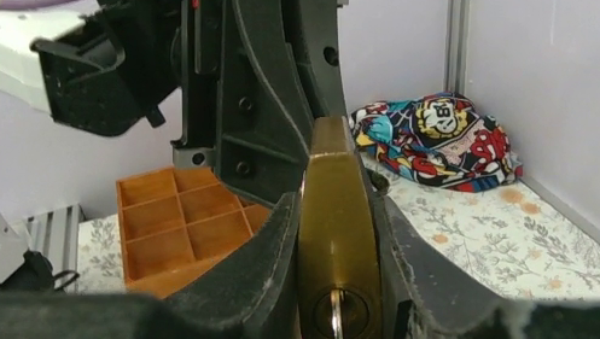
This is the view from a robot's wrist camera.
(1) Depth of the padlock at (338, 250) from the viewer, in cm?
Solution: I'd estimate 10.5 centimeters.
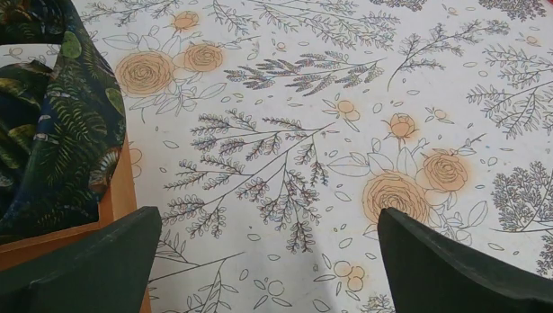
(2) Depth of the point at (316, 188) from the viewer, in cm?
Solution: I'd estimate 22.5 centimeters.
